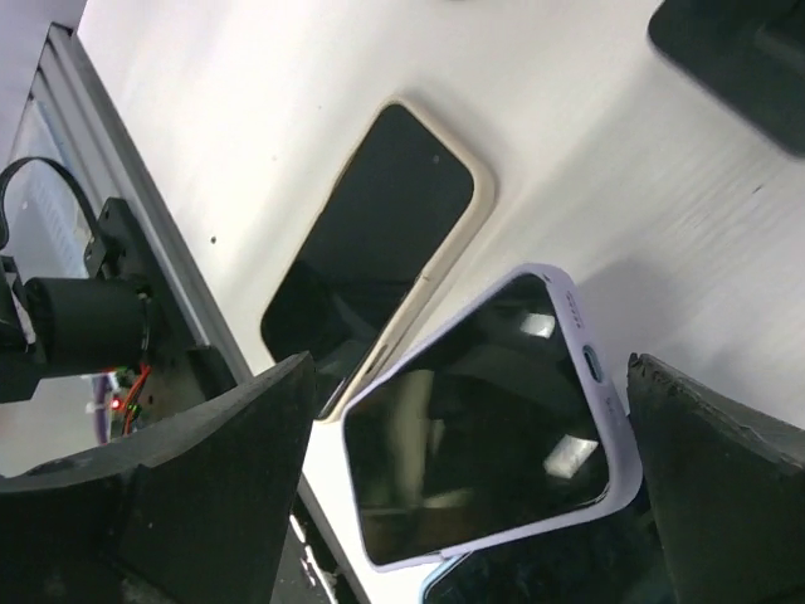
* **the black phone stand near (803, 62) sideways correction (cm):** right by 6.9
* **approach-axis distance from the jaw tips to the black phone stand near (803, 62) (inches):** 1.1
